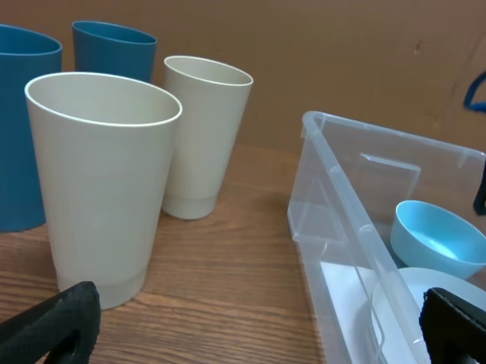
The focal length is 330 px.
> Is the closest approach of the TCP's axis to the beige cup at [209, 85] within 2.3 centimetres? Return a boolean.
false
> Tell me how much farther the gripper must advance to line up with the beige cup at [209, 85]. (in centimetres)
23.0 centimetres
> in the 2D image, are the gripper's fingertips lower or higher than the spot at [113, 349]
higher
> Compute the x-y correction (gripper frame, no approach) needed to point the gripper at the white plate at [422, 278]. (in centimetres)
right by 16.2 centimetres and down by 16.2 centimetres
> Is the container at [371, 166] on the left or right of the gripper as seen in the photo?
right
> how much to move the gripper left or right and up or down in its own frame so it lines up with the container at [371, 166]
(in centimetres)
right by 14.3 centimetres and down by 10.1 centimetres
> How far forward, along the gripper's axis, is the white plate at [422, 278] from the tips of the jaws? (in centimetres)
18.6 centimetres
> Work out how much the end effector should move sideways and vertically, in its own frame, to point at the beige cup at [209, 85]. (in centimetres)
left by 4.8 centimetres and up by 2.2 centimetres
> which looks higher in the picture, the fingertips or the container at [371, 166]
the container at [371, 166]
